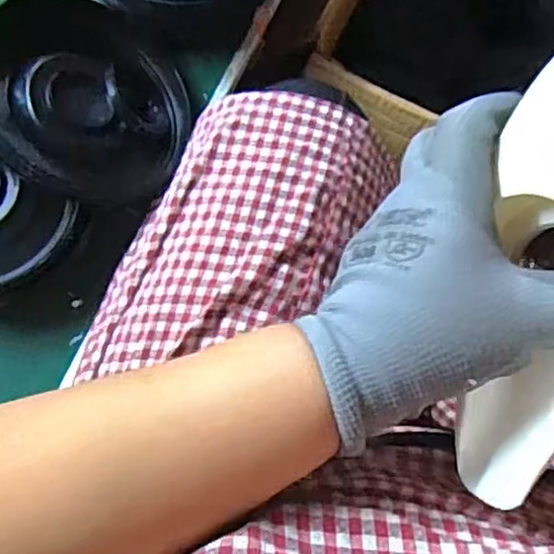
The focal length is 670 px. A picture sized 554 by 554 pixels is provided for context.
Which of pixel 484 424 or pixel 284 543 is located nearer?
pixel 284 543

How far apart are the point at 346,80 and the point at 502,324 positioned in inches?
14.94

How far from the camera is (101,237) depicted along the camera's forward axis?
18.53 inches

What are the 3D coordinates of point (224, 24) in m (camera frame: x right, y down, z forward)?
(-0.043, -0.207, 0.539)

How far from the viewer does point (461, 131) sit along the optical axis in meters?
0.271

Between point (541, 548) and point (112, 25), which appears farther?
point (112, 25)

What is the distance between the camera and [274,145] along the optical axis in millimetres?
435

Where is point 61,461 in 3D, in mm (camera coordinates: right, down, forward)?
(-74, 63, 234)

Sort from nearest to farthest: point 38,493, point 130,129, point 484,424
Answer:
point 38,493, point 484,424, point 130,129

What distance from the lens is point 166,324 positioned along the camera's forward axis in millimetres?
405

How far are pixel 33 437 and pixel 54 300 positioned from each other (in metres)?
0.256

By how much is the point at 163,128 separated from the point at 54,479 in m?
0.314

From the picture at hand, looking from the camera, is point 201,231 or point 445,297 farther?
point 201,231

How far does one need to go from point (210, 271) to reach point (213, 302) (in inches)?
0.81

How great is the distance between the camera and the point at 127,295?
0.426 m

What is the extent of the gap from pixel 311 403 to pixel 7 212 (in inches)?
11.45

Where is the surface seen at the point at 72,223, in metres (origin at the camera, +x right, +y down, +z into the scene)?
(-0.142, -0.038, 0.461)

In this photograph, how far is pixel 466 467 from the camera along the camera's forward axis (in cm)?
28.6

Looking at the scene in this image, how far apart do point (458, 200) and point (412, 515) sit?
0.409 feet

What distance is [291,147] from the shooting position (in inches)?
17.11

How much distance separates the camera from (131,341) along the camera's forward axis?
410 millimetres

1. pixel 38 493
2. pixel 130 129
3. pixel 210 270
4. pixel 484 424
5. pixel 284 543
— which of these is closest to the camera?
pixel 38 493

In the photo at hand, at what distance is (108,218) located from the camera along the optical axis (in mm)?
469
